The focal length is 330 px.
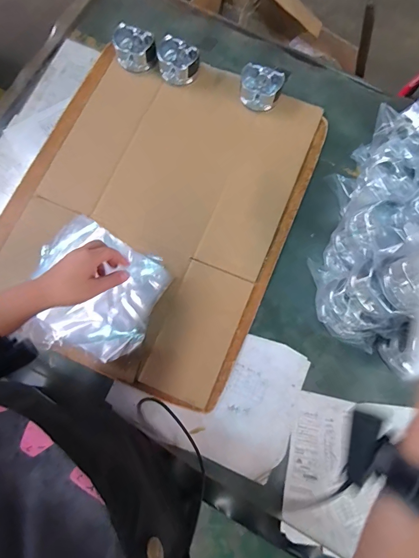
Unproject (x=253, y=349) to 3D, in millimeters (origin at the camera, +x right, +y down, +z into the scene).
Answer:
(76, 124, 577)

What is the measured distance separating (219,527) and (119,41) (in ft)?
4.977

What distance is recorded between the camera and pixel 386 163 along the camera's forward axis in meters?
0.545

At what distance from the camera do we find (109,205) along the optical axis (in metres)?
0.636

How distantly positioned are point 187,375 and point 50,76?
67.6 centimetres

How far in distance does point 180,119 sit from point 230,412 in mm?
570

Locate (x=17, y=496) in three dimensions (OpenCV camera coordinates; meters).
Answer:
(-0.114, 0.130, 0.198)

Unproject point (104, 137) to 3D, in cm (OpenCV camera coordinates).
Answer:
(-21.3, -28.6, 67.1)

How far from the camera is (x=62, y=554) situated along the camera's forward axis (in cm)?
18.1

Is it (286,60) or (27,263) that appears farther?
(286,60)

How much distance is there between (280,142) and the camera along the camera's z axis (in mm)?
658

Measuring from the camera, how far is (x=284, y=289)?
60.4 cm

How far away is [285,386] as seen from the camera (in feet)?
1.828

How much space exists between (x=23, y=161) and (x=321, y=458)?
769mm

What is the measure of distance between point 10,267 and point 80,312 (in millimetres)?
163

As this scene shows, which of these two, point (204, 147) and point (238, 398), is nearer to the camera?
point (238, 398)

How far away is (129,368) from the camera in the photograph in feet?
1.825

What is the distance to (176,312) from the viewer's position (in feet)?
1.888

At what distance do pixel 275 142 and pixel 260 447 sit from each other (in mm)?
562

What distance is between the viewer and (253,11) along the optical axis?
1.050 m

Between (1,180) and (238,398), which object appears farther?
(1,180)
